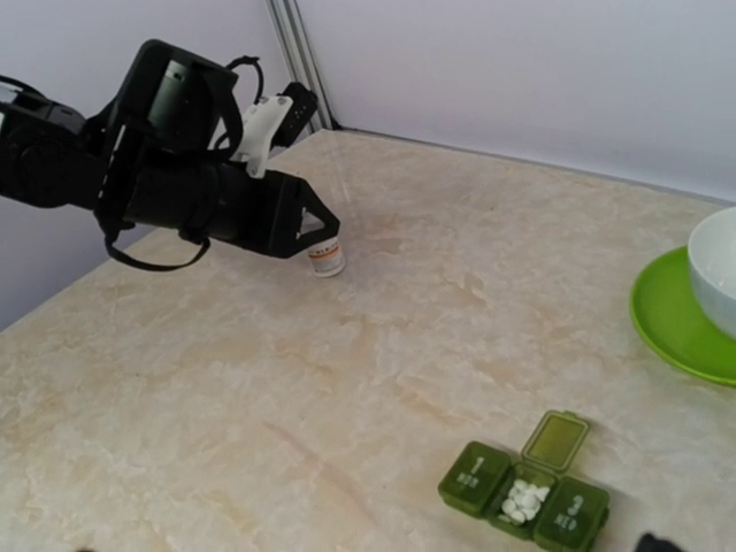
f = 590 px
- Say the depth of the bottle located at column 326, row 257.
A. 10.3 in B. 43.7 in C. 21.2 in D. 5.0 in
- C. 21.2 in
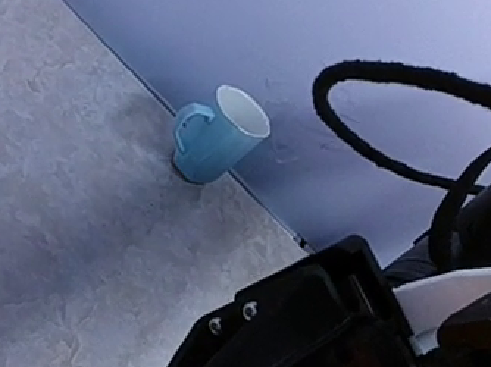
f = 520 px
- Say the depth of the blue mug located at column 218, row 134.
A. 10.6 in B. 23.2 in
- B. 23.2 in
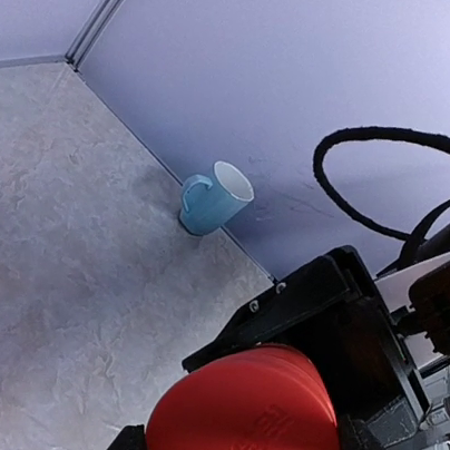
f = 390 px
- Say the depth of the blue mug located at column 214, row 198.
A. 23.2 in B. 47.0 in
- A. 23.2 in
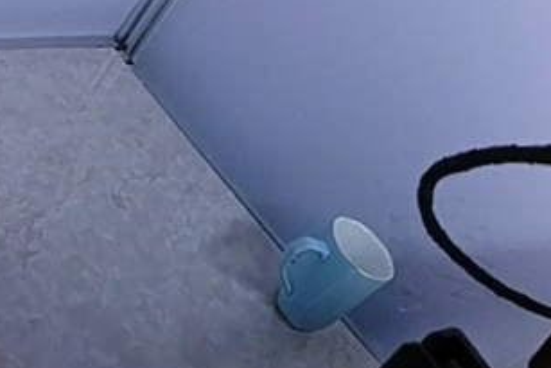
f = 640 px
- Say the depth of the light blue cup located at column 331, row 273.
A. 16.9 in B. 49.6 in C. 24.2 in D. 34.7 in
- C. 24.2 in
